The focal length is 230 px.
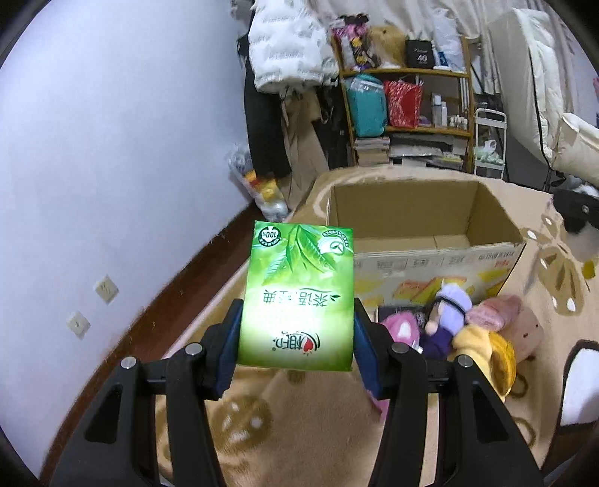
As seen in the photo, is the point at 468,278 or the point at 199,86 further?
the point at 199,86

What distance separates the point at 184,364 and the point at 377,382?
65 millimetres

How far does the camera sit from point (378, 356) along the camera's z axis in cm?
7.2

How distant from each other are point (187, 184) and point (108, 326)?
75.5 cm

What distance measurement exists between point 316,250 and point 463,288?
231 mm

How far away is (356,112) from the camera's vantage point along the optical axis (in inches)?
39.69

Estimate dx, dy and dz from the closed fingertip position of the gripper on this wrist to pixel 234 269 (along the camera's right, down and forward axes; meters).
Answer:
(-0.317, 0.095, 1.012)

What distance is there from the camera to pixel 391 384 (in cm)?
6.1

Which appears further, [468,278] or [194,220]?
[194,220]

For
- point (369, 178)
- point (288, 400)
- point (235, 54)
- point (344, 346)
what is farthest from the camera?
point (235, 54)

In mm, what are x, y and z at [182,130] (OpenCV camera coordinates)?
(-538, -537, 903)

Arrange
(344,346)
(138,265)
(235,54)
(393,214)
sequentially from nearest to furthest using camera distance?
(344,346), (393,214), (138,265), (235,54)

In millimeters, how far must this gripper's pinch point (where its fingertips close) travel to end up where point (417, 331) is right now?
147

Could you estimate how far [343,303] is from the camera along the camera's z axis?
0.10 m

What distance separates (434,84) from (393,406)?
1495 mm

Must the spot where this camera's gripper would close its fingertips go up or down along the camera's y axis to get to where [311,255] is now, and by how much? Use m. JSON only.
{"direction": "up", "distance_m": 0.030}

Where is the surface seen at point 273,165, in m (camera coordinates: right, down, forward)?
(-0.117, -0.401, 1.119)

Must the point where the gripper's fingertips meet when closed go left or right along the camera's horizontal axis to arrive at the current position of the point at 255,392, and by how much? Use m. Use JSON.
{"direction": "left", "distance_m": 0.048}

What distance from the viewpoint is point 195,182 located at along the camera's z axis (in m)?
1.03

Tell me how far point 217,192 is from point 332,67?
873 millimetres

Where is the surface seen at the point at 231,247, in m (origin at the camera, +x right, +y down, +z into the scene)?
(-0.370, 0.015, 1.292)

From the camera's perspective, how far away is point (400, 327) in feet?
0.60

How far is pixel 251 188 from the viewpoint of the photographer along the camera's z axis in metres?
1.21

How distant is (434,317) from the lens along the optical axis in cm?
19.8

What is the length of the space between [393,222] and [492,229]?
16.4 cm

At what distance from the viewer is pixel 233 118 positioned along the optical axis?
113.3 cm
